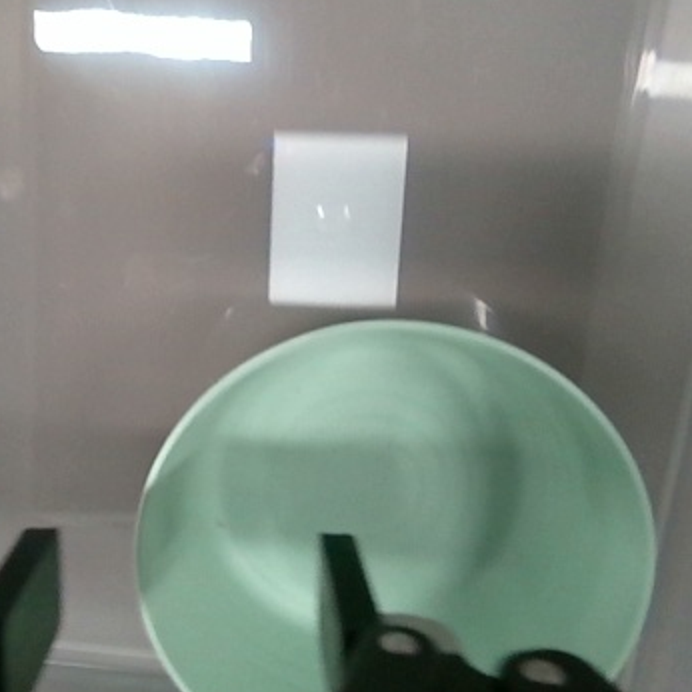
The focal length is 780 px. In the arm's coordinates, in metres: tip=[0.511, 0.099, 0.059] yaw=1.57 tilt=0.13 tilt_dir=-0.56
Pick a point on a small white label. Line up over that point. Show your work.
Small white label: at (339, 183)
Spot straight below the gripper: (213, 485)
Offset right in the picture ≈ 0.035 m
Offset up in the picture ≈ 0.084 m
Picture right, in the arm's axes = (cos(yaw), sin(yaw)) = (cos(1.57), sin(1.57)) = (0.001, 1.000)
Picture up, in the arm's axes = (-sin(yaw), cos(yaw)) = (-1.000, 0.001)
Move = offset right · picture right + offset up · picture up = 0.035 · (0.001, 1.000) + 0.084 · (-1.000, 0.001) = (-0.084, 0.035) m
Target = tip + move = (0.511, 0.099) + (-0.084, 0.035) = (0.427, 0.134) m
Distance to move = √((-0.084)² + 0.035²) = 0.091 m
Already lined up (within 0.02 m)? 0.091 ≥ 0.02, so no
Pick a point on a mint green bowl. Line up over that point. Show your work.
Mint green bowl: at (485, 489)
Spot straight below the gripper: (213, 485)
Offset right in the picture ≈ 0.077 m
Offset up in the picture ≈ -0.003 m
Picture right, in the arm's axes = (cos(yaw), sin(yaw)) = (cos(1.57), sin(1.57)) = (0.001, 1.000)
Picture up, in the arm's axes = (-sin(yaw), cos(yaw)) = (-1.000, 0.001)
Move = offset right · picture right + offset up · picture up = 0.077 · (0.001, 1.000) + (-0.003) · (-1.000, 0.001) = (0.003, 0.077) m
Target = tip + move = (0.511, 0.099) + (0.003, 0.077) = (0.514, 0.176) m
Distance to move = √(0.003² + 0.077²) = 0.077 m
Already lined up (within 0.02 m)? 0.077 ≥ 0.02, so no
